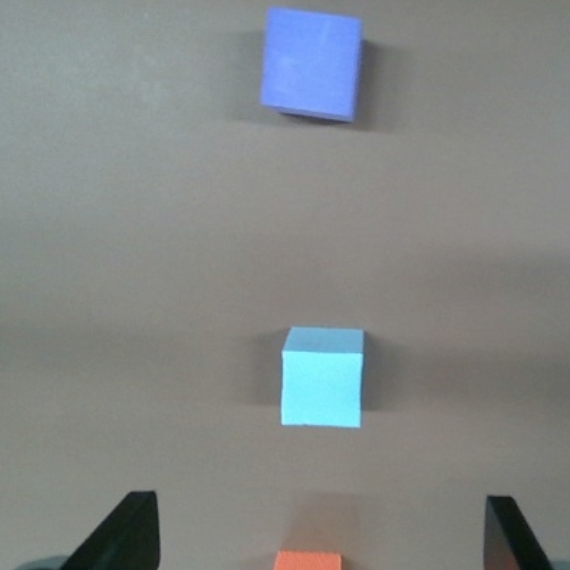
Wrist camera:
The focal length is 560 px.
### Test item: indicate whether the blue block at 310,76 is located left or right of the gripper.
Left

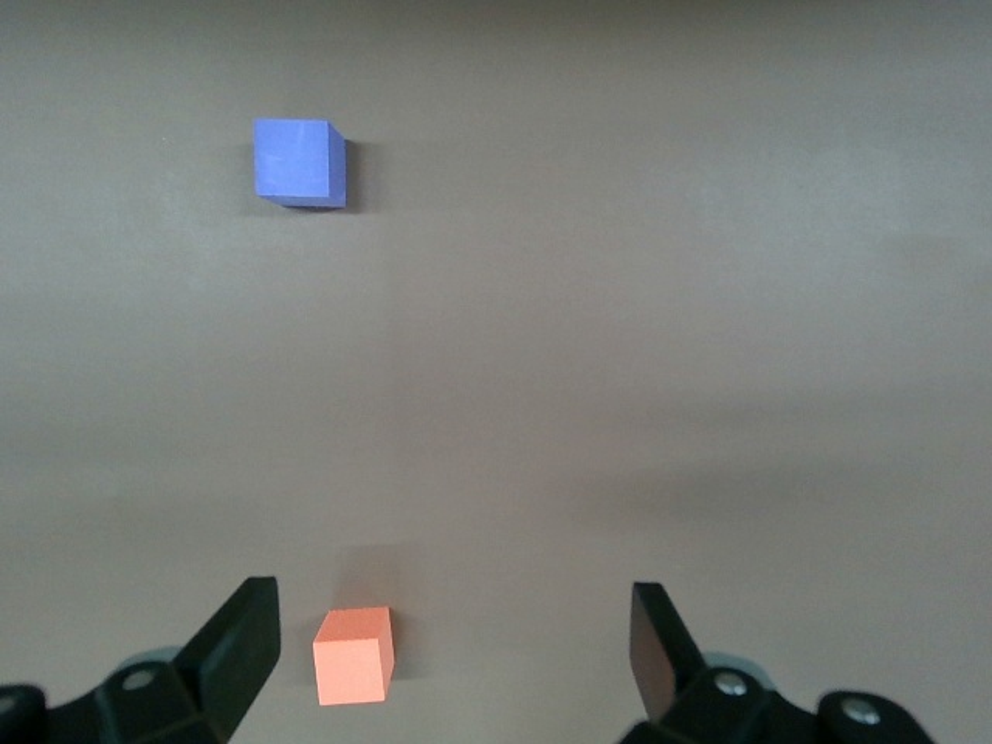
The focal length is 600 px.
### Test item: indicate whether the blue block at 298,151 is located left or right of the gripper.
Left

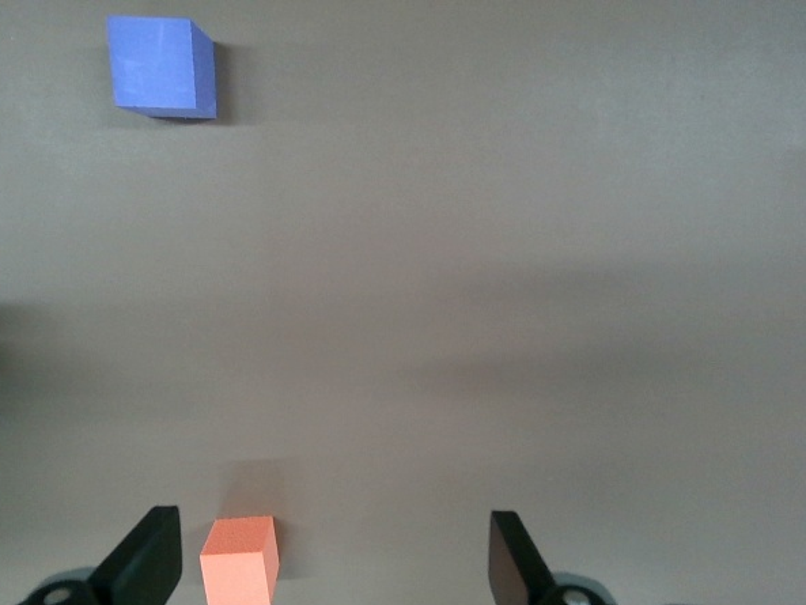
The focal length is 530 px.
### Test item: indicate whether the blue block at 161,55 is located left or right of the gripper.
Left

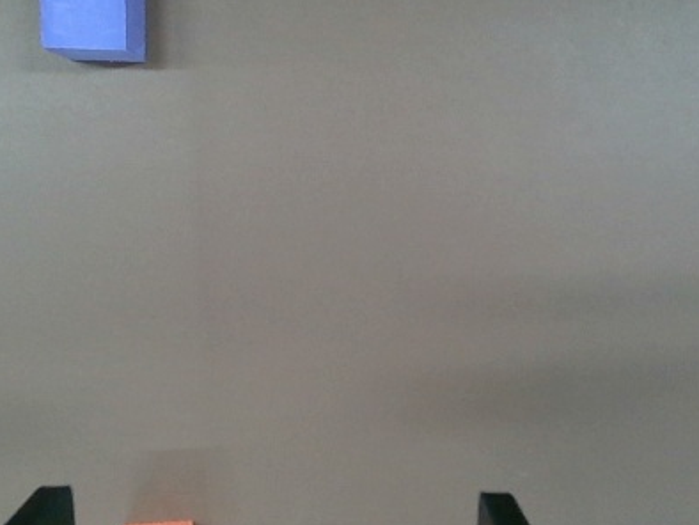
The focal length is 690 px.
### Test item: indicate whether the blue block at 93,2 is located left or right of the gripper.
Left

